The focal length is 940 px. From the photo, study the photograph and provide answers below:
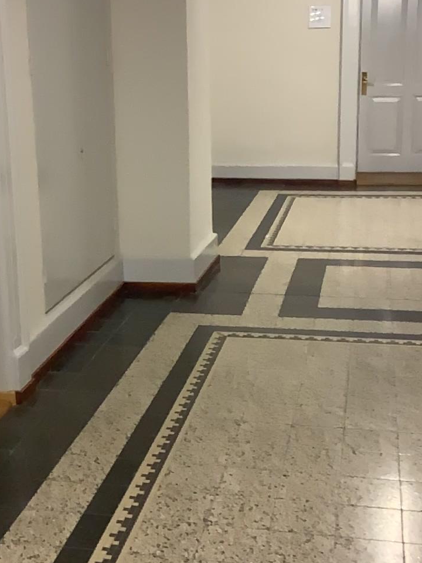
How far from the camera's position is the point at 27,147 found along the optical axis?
387 centimetres

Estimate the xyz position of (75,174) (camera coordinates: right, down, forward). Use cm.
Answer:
(-69, -55, 479)

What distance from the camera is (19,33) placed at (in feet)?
12.1

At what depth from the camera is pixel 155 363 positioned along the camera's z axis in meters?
4.33

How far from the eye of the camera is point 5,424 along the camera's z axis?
3.66 metres

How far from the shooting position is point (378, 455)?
11.1 ft

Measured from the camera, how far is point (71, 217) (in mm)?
4752

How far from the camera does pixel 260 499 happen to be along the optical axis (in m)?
3.09

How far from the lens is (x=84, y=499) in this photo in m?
3.08

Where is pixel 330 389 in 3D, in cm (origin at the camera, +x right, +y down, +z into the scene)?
(51, 46, 402)

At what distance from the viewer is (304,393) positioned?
397cm
